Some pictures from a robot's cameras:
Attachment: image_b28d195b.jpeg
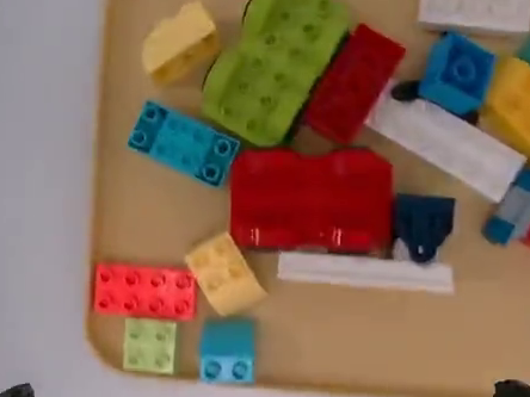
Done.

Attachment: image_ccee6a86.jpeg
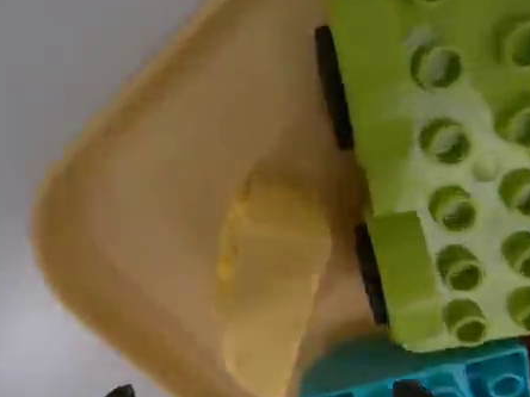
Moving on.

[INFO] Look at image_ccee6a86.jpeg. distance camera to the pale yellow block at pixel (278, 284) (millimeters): 107
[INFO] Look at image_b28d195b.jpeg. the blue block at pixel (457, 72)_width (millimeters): 38
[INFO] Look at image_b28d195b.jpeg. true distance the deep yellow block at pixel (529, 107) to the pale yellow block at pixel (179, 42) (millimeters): 207
